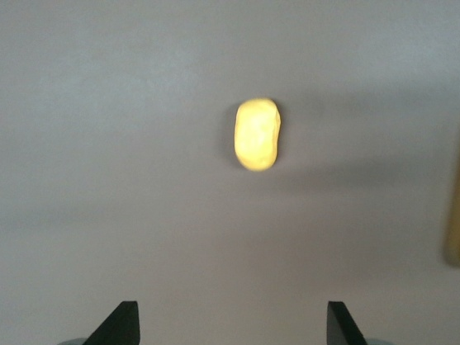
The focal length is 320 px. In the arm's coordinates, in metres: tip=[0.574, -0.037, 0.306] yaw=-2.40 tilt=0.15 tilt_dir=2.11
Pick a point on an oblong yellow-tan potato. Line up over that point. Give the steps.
Oblong yellow-tan potato: pixel (257, 125)
Spot straight below the gripper: (252, 194)
Offset right in the image ≈ 0.009 m
Offset up in the image ≈ 0.099 m
Image right, in the arm's axes = (cos(yaw), sin(yaw)) = (cos(-2.40), sin(-2.40)) = (-0.737, -0.675)
Image up, in the arm's axes = (-sin(yaw), cos(yaw)) = (0.675, -0.737)
Move = offset right × image right + offset up × image up = 0.009 × (-0.737, -0.675) + 0.099 × (0.675, -0.737) = (0.060, -0.079) m
Target = tip + move = (0.574, -0.037) + (0.060, -0.079) = (0.634, -0.116) m
Distance to move = √(0.060² + (-0.079)²) = 0.099 m
Lined up already (within 0.02 m)? 0.099 ≥ 0.02, so no
